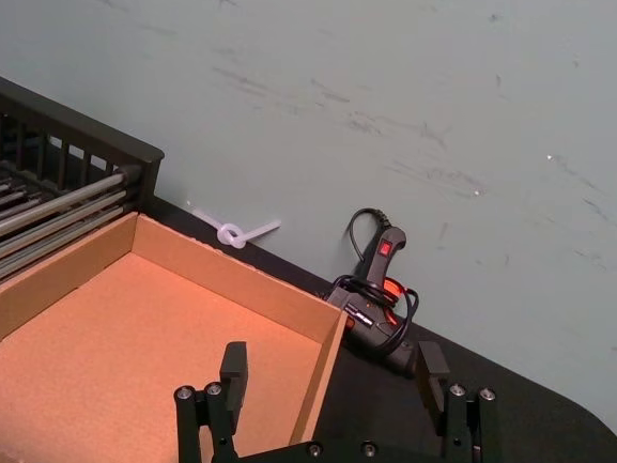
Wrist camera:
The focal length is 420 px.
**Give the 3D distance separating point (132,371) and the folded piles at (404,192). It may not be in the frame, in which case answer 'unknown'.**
unknown

**From the camera's point of view, is point (508,156) or point (231,129) farther away?**
point (231,129)

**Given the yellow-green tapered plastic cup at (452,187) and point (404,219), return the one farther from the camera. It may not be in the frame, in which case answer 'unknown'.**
unknown

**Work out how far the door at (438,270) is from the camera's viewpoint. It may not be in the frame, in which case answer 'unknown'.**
unknown

**Tell me how far into the scene point (78,360) sits, measured from the camera.**
about 26.9 centimetres

**Compute the depth of the brown box at (112,339) in camera coordinates. It may not be in the frame, in which case answer 'unknown'.**
about 29.2 centimetres

